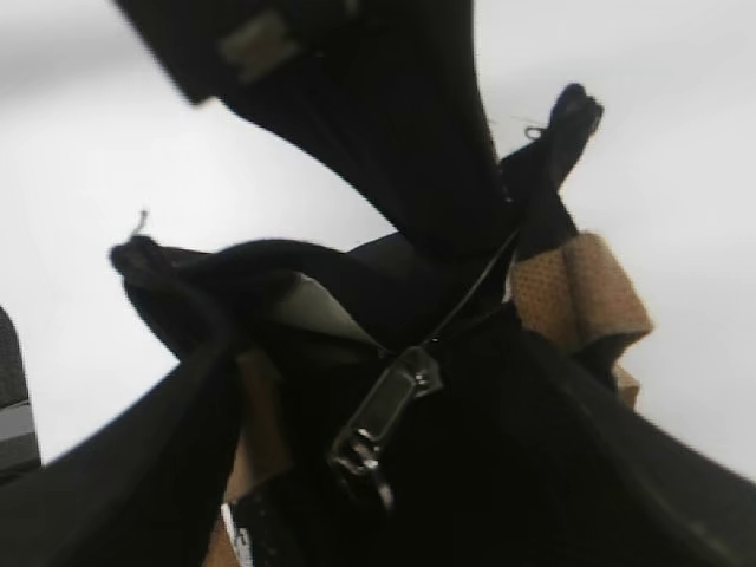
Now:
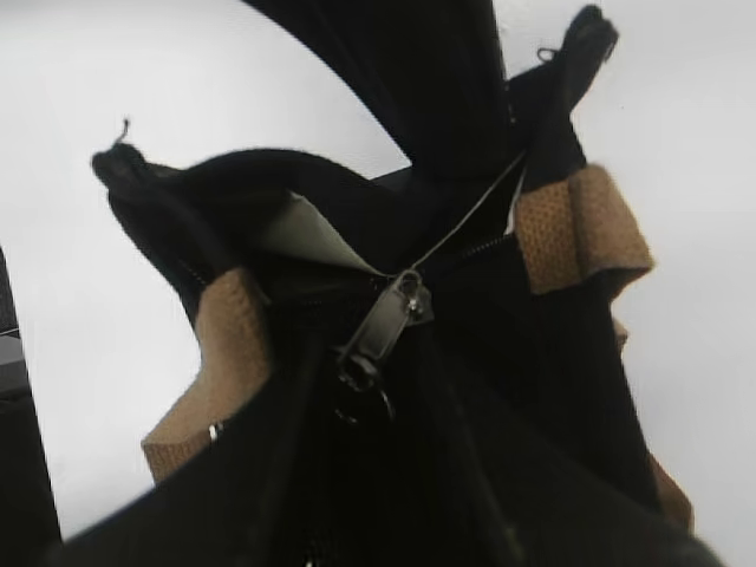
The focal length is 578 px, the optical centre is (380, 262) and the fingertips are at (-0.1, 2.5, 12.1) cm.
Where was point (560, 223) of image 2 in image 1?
[557, 291]
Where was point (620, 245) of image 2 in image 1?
[618, 310]
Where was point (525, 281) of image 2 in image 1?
[526, 349]
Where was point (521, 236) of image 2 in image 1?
[519, 304]
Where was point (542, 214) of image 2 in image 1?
[538, 282]
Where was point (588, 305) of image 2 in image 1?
[591, 370]
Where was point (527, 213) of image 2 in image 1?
[523, 281]
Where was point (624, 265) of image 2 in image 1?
[622, 330]
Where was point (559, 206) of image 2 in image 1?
[554, 273]
